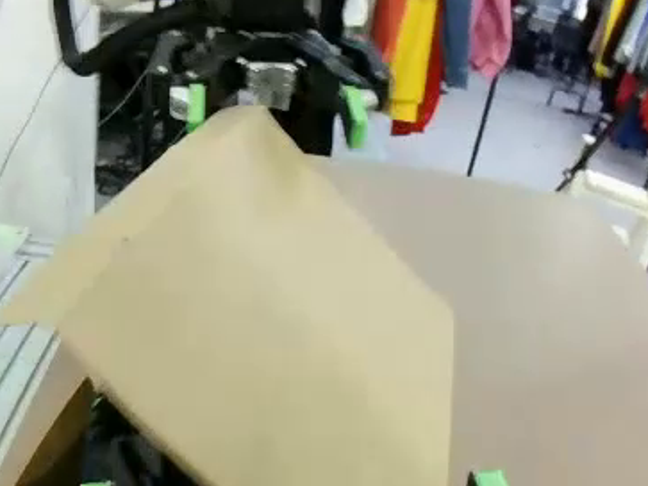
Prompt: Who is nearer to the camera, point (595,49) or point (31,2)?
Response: point (31,2)

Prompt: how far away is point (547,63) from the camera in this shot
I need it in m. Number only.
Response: 6.63

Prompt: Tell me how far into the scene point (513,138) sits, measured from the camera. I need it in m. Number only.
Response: 4.38

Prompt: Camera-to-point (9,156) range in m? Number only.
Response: 1.63

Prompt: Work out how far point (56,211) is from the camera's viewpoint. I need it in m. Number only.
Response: 1.80

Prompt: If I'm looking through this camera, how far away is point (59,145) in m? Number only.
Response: 1.74

